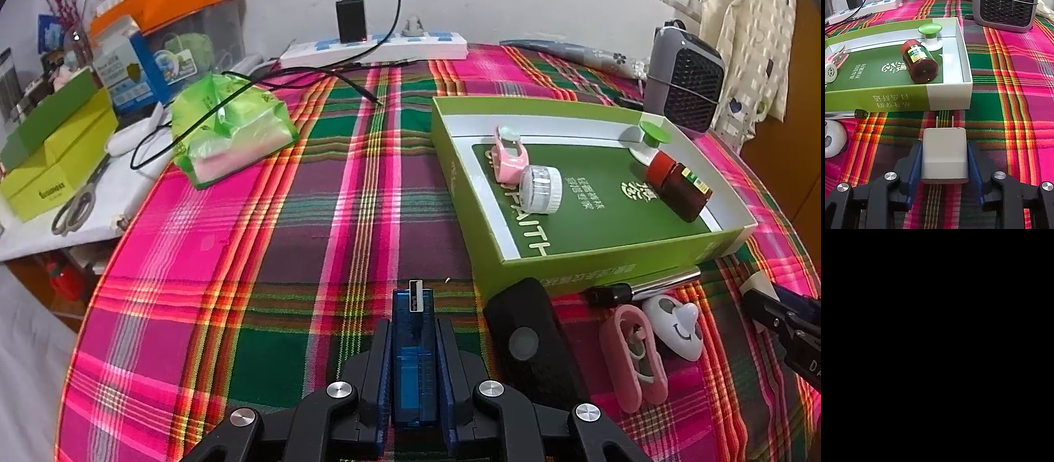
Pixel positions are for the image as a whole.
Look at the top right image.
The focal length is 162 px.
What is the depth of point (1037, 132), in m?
0.131
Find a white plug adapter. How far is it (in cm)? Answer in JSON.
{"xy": [945, 155], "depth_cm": 10.5}
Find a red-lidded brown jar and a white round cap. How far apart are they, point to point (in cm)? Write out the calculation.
Red-lidded brown jar: pixel (920, 61), depth: about 15.4 cm
White round cap: pixel (828, 73), depth: about 17.6 cm
Offset across the image: about 13.5 cm
Depth offset = 17.6 - 15.4 = 2.2 cm
Straight-line distance = sqrt(offset across the image^2 + depth offset^2) = sqrt(13.5^2 + 2.2^2) = 13.7 cm
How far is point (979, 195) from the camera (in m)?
0.071
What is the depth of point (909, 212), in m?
0.097
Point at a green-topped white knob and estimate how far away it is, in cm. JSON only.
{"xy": [930, 32], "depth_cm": 19.4}
